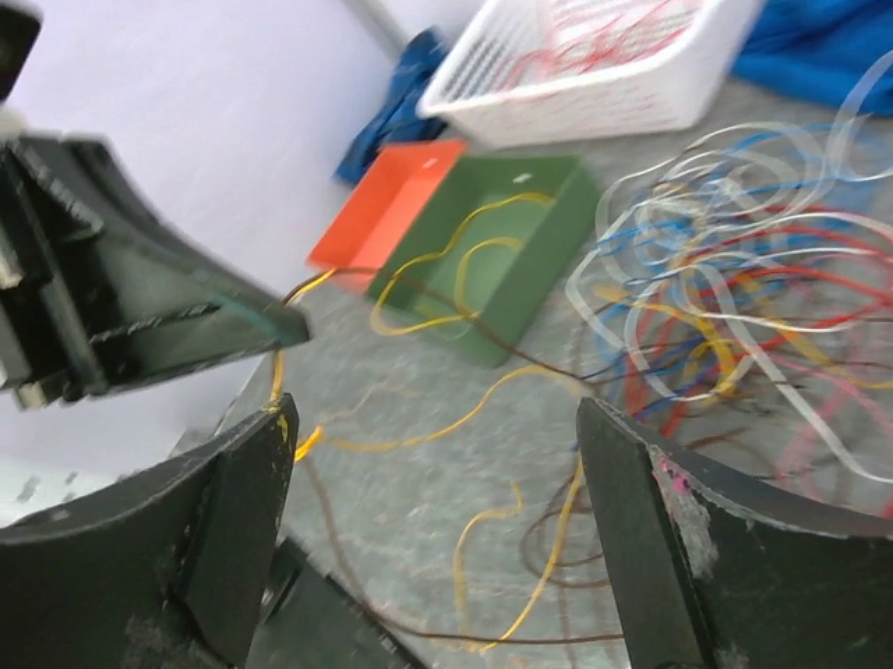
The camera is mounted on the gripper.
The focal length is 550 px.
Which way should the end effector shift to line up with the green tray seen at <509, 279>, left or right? right
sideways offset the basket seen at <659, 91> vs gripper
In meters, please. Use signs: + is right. 0.184
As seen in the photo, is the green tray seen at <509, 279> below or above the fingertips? above
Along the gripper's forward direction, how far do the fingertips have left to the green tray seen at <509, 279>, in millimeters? 257
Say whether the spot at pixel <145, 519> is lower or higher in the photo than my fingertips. lower
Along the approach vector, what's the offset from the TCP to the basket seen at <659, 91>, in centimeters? 36.6
